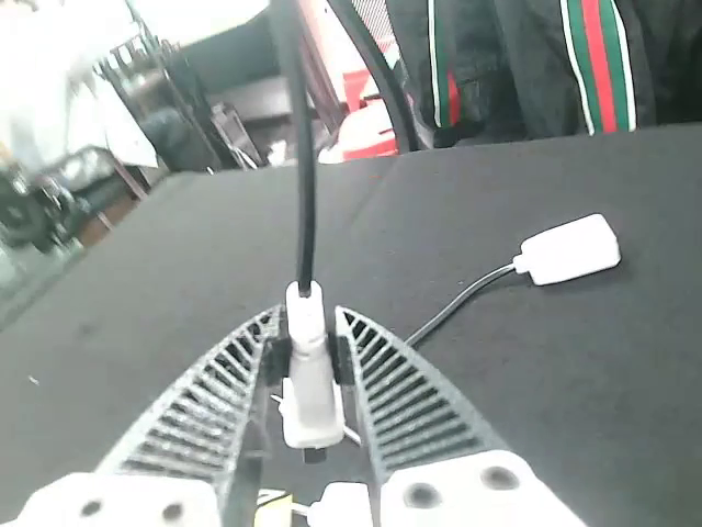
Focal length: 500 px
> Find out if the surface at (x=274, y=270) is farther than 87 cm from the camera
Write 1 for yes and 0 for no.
0
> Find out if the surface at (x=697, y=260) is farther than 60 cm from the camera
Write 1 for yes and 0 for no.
0
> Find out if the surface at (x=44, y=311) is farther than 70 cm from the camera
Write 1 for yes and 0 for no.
0
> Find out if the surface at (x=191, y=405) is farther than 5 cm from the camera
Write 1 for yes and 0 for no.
1
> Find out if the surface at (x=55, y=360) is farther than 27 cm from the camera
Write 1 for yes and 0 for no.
1
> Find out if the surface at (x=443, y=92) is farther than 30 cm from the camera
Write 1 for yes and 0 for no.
1
